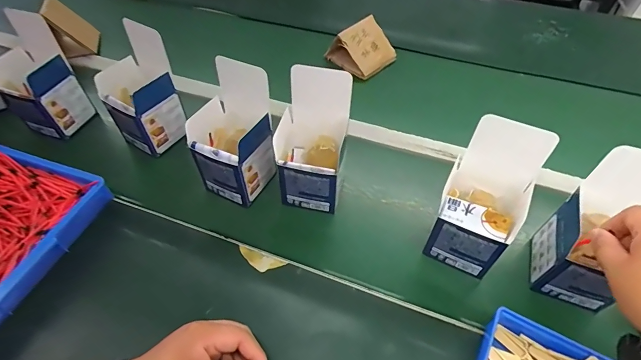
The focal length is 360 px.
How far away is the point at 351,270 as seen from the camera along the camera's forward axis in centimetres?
53.0

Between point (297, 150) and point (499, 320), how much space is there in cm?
32.7

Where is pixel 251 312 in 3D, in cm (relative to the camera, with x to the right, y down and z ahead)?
(-8.7, 16.8, 45.9)

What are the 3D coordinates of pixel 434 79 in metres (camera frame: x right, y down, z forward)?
(0.238, -0.209, 0.758)

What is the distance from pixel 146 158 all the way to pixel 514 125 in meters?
0.540

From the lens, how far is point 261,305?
18.21 inches

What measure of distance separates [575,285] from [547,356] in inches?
3.53

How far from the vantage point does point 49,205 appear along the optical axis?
1.613 feet

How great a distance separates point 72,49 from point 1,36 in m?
0.183

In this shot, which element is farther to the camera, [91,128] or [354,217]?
[91,128]

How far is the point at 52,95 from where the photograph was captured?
568 millimetres

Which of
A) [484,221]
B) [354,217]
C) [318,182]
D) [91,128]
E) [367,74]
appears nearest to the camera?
[484,221]

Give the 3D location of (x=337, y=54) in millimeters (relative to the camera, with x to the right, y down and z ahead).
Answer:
(36, -264, 764)

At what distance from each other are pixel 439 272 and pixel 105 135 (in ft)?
1.882

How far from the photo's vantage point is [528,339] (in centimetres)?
40.0

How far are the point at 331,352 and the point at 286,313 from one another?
71 mm

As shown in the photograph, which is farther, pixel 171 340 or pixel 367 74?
pixel 367 74

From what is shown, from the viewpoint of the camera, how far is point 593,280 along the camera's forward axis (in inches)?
15.80

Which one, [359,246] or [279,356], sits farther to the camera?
[359,246]

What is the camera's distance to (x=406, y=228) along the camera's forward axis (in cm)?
51.2

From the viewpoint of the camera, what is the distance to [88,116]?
64.0 cm

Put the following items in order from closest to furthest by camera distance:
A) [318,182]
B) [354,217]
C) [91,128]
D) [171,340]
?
[171,340], [318,182], [354,217], [91,128]

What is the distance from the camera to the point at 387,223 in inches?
20.52
